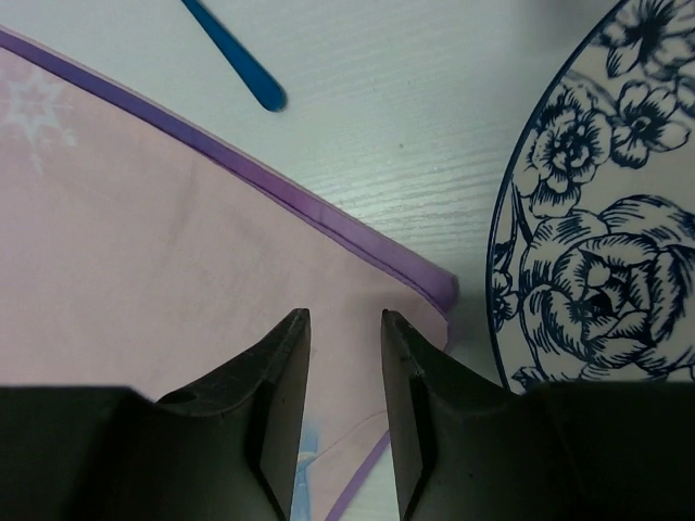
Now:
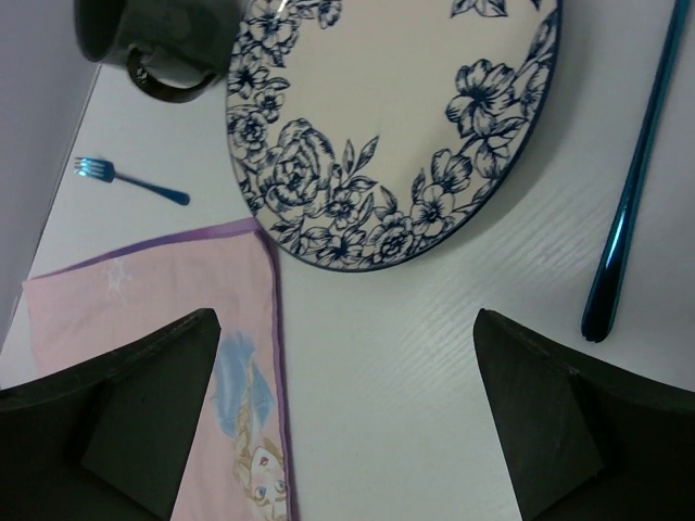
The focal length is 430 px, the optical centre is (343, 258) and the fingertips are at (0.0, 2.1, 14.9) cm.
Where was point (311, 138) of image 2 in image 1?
[683, 269]
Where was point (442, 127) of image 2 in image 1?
out of view
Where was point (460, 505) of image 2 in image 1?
out of view
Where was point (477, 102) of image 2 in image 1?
out of view
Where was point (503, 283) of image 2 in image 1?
out of view
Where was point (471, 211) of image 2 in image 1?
out of view
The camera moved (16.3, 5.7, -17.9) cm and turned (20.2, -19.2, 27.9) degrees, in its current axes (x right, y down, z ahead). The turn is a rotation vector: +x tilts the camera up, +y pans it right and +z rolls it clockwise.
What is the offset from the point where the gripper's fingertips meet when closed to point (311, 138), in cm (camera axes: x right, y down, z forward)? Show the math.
Same point in image 1: (683, 269)
Lens distortion: small
Without the rotation = (683, 269) rotated by (-20.2, 19.2, -27.9) degrees = (997, 176)
Disparity in x = 997 - 311 = 686 px
Pixels from centre = 997 - 343 = 654 px
Depth = (focal length * move right - pixels from centre * move ahead) / disparity = (430 * 16.3 - 654 * (-17.9)) / 686 = (7009 - (-11706.6)) / 686 = 18715.6 / 686 = 27.3 cm
Right of the camera = (x - centre x) * depth / focal length = (311 - 343) * 27.3 / 430 = -2.0 cm
Down from the camera = (y - centre y) * depth / focal length = (138 - 258) * 27.3 / 430 = -7.6 cm
From the fingertips = (right, down, depth) - fingertips = (-2.0, -7.6, 27.3) - (0.0, 2.1, 14.9) = (-2.0, -9.7, 12.4) cm
Between the fingers? no
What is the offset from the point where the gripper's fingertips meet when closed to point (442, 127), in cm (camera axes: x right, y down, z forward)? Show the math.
Same point in image 1: out of view, so can't triangulate
Depth by eye: about 21.6 cm
Right of the camera = (x - centre x) * depth / focal length = (442 - 343) * 21.6 / 430 = 5.0 cm
Down from the camera = (y - centre y) * depth / focal length = (127 - 258) * 21.6 / 430 = -6.6 cm
From the fingertips = (right, down, depth) - fingertips = (5.0, -6.6, 21.6) - (0.0, 2.1, 14.9) = (5.0, -8.7, 6.7) cm
Between the fingers? no
